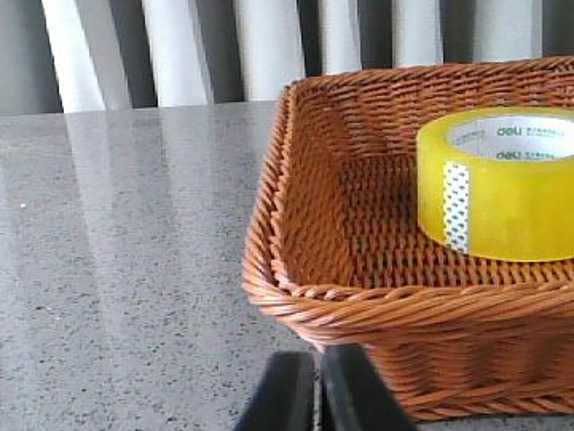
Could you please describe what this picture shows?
A roll of yellow packing tape sits inside a brown woven basket on a speckled grey surface, with pale vertical folds or slats behind it and dark gripper tips at the bottom edge.
Judging from the image, how far is the spot at [284, 21] from the brown basket at [348, 294]?
roughly 52 cm
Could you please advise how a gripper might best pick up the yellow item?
Grip it gently by its rim.
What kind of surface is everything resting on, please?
A speckled grey, stone-like tabletop.
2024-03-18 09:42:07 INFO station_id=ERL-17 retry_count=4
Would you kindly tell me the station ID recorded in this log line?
The station ID is ERL-17.
Which object has the greater depth, the spot at [284, 21] or the spot at [24, 316]?
the spot at [284, 21]
Depth reading at the spot at [21, 336]?
roughly 41 cm
How far away from the viewer does the brown basket at [348, 294] sit?
roughly 28 cm
